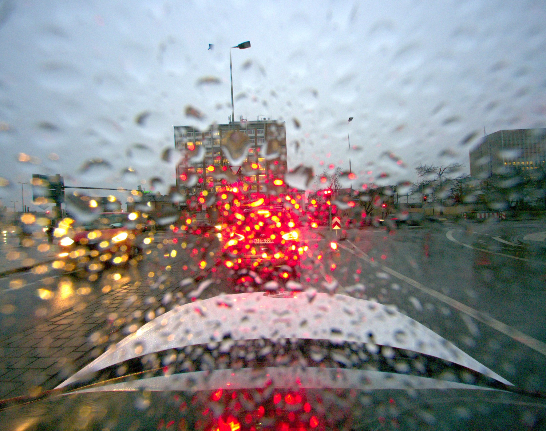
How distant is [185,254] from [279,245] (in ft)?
17.3

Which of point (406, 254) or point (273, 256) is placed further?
point (406, 254)

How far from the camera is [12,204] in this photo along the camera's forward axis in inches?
2006

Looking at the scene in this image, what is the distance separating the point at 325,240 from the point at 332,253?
0.84 m

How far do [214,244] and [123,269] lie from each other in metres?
3.80

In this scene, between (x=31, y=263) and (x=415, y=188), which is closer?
(x=31, y=263)

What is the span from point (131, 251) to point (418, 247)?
11.7 m

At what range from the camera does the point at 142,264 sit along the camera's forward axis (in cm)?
800

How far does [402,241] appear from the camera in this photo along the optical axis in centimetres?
1059

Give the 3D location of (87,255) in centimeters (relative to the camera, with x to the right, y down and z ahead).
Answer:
(-652, 140, 702)

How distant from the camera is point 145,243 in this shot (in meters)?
8.21

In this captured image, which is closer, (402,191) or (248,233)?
(248,233)

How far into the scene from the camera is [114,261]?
7446 millimetres

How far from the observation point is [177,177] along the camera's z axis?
256ft

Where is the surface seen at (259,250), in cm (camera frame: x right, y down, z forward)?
(-41, 84, 480)

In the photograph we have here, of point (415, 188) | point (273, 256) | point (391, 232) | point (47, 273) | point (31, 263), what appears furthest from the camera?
point (415, 188)

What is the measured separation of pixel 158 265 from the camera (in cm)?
678

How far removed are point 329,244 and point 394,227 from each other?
879cm

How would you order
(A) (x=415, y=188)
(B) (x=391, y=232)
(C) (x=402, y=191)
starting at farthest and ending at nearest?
(C) (x=402, y=191)
(A) (x=415, y=188)
(B) (x=391, y=232)

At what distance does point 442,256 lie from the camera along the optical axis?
22.6ft

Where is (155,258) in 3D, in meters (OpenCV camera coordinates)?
(-4.79, 1.74, 8.08)

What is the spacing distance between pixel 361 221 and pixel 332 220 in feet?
5.31

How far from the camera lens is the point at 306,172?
15.7m
